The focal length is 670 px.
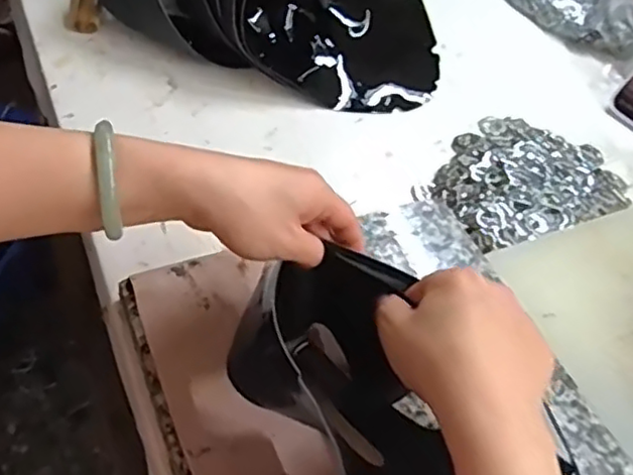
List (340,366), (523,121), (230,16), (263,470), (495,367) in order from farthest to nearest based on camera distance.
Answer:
(523,121) > (230,16) > (340,366) > (263,470) > (495,367)

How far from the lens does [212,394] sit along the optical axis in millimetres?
442

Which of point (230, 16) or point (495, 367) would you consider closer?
point (495, 367)

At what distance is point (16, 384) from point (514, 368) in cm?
100.0

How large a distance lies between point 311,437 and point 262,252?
128 millimetres

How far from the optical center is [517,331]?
358 millimetres

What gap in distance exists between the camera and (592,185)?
0.64 metres

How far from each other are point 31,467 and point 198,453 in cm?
79.5

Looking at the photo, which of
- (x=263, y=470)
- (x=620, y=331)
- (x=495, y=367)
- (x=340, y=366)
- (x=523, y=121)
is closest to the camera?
(x=495, y=367)

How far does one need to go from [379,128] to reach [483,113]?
114 mm

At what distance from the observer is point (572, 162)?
0.65 m

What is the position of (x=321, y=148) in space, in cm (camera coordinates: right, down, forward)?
(0.2, -8.4, 62.8)

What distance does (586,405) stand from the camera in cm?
50.1

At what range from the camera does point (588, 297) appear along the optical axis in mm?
555

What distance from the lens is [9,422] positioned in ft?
3.58

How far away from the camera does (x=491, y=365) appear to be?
0.34 m

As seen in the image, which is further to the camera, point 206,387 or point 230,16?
point 230,16

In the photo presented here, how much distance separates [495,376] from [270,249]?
0.442ft

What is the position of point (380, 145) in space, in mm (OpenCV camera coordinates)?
(58, -88, 643)

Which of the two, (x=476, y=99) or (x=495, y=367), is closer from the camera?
(x=495, y=367)

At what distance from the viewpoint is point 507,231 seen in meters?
0.58

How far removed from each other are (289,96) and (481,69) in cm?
22.4

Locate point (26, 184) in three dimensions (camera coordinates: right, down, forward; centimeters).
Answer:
(-15.4, -2.8, 33.6)
